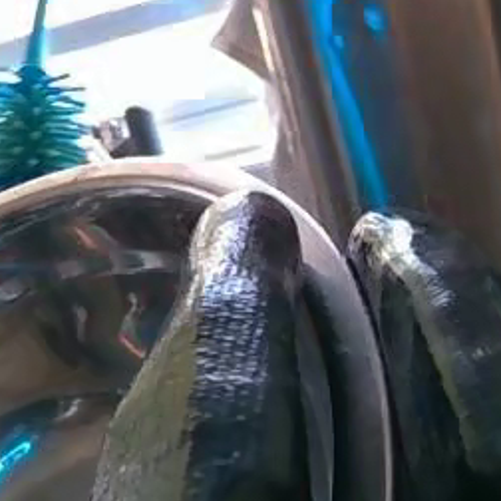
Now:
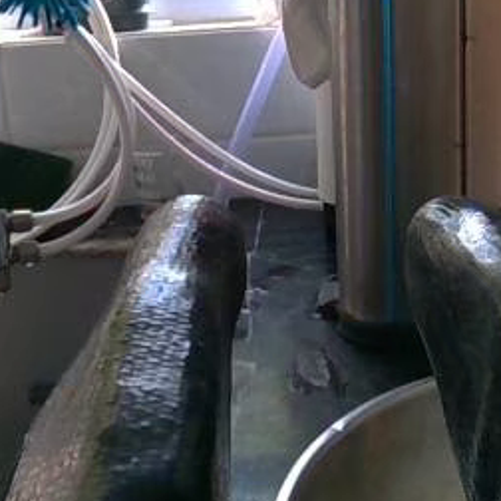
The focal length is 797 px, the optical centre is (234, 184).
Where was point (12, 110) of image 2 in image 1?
hidden
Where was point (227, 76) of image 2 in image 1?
hidden
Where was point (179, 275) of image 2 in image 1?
on the gripper
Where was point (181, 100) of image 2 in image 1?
hidden
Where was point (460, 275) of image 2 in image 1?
on the gripper
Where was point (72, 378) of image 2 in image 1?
on the gripper
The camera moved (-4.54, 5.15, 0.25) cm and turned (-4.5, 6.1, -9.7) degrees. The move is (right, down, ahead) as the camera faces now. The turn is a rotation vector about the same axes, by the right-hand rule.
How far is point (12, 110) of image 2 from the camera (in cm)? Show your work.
In image 1: hidden, so can't triangulate
Depth by eye ≈ 55.8 cm
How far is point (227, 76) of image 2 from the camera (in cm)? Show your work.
In image 1: hidden, so can't triangulate
Depth by eye ≈ 56.3 cm
